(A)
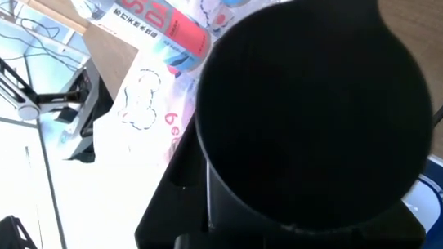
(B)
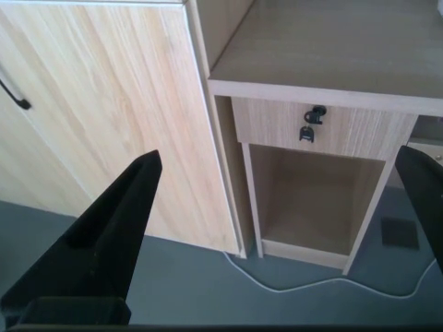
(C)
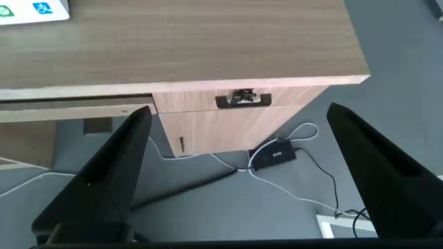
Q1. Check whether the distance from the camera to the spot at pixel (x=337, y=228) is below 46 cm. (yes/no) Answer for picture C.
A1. No

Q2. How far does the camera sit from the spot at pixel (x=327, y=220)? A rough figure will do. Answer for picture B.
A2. It's 86 cm away.

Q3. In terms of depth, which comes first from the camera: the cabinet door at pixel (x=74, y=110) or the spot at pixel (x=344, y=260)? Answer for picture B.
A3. The cabinet door at pixel (x=74, y=110) is closer to the camera.

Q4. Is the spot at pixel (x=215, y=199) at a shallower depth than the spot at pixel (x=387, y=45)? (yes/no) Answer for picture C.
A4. Yes

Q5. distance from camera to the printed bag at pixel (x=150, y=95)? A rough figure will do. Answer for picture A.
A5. About 32 cm.

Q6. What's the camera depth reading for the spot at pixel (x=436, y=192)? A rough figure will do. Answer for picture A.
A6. It's about 15 cm away.

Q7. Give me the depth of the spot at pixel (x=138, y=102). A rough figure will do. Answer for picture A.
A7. Close to 31 cm.

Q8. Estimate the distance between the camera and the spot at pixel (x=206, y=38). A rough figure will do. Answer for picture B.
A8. It's about 44 cm away.

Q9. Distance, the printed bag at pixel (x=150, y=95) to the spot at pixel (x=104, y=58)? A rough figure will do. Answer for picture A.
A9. My estimate is 27 cm.

